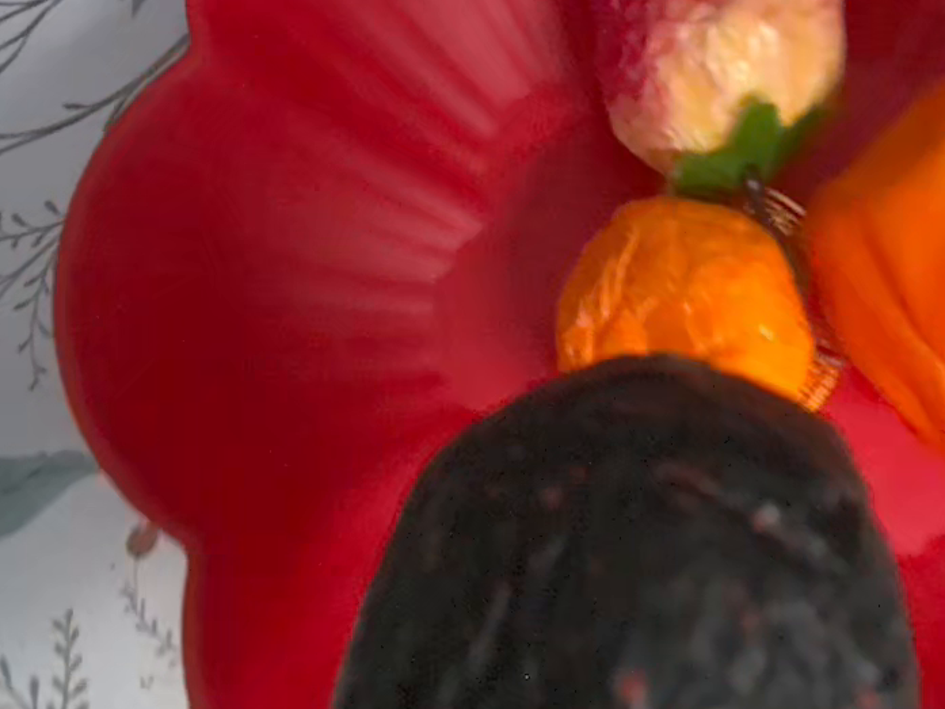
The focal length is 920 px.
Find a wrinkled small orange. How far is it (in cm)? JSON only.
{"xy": [677, 284], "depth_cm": 16.7}
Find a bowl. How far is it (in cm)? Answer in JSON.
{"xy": [334, 216], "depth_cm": 19.8}
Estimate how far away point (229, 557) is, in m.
0.164
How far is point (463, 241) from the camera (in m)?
0.216
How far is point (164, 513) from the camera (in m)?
0.162
